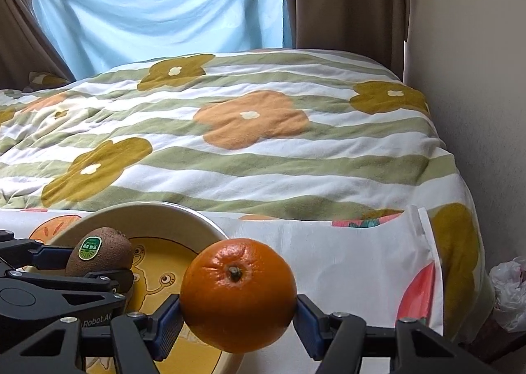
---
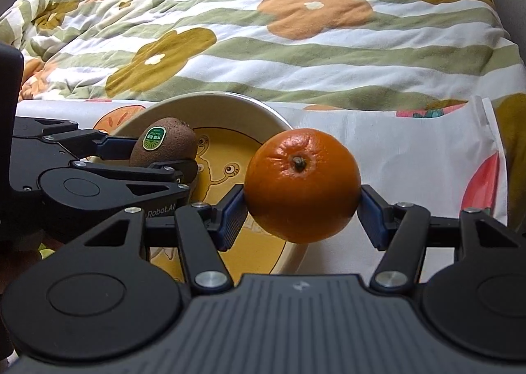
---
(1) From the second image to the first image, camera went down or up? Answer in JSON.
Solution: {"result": "up"}
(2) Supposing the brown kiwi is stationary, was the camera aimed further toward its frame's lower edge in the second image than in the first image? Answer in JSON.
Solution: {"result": "yes"}
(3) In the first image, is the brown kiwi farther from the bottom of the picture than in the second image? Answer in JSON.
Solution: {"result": "no"}
